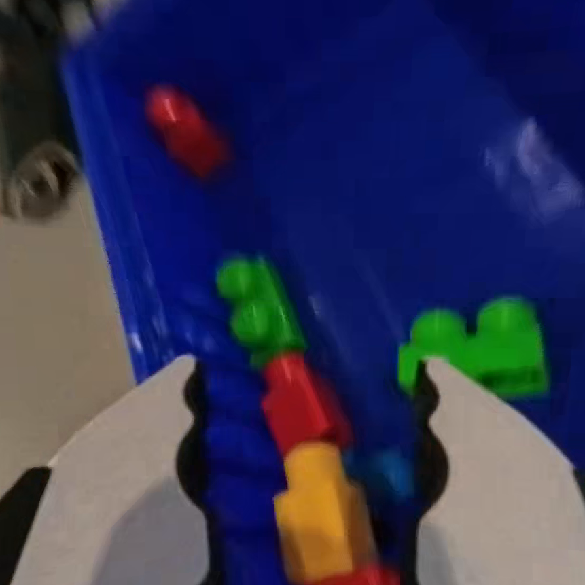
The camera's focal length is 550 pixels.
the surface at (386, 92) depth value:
38.7 centimeters
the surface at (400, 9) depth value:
41.3 centimeters
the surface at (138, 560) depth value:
7.0 centimeters
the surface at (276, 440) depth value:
28.1 centimeters
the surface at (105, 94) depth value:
38.5 centimeters
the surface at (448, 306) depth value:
29.9 centimeters
